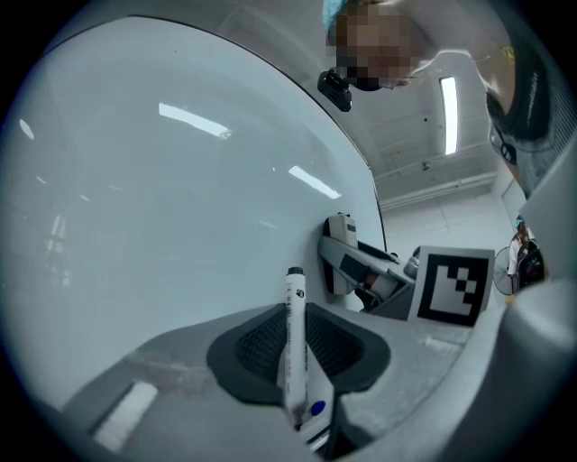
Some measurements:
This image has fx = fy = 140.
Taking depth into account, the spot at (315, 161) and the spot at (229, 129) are 162 millimetres apart.
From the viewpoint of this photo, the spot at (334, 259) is 159 millimetres away.
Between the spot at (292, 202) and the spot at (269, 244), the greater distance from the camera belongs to the spot at (292, 202).
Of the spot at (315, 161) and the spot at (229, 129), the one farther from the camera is the spot at (315, 161).
